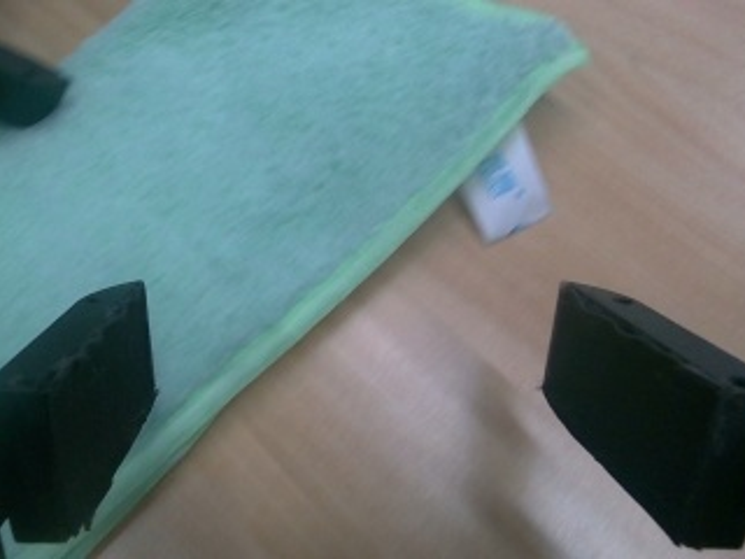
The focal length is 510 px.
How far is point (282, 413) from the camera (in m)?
0.123
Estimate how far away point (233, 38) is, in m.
0.169
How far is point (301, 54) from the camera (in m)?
0.163
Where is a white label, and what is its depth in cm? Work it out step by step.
Position in the image: (508, 189)
Endpoints: (466, 202), (540, 168)
Size in the image = √((540 − 466)² + (202 − 168)²) = 81 px
Physical size ≈ 2.4 cm
Depth = focal length × physical size / size in the image = 510 × 2.4 / 81 = 15.1 cm
